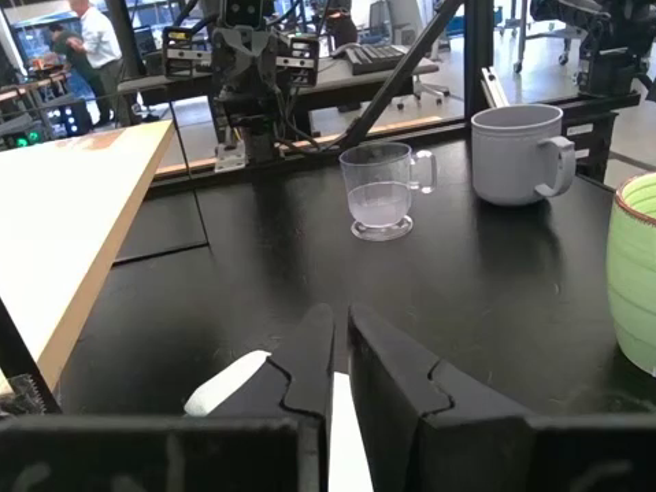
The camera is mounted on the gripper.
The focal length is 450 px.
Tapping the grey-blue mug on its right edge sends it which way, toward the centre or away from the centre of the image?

toward the centre

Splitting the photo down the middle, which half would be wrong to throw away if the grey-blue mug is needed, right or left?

right

